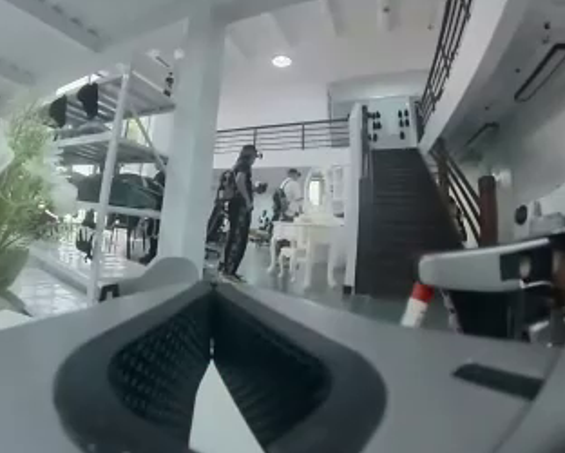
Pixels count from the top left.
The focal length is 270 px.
**Distance from the point at x=134, y=279 to the point at x=209, y=120 (m)?**
1.15

**Which of these is closer to the viewer: the point at x=321, y=298 or the point at x=0, y=167?**
point at x=0, y=167

**Estimate the distance from the camera to the point at x=143, y=19. (Unit: m)**
1.87

**How far into the scene is the point at x=134, y=279, counting from the camera (m)?**
1.37

**Give me the depth of the point at x=455, y=185. (Unit: m)**
4.34

**From where this photo was taken, how far away is the point at x=201, y=183 (m)?**
1.73

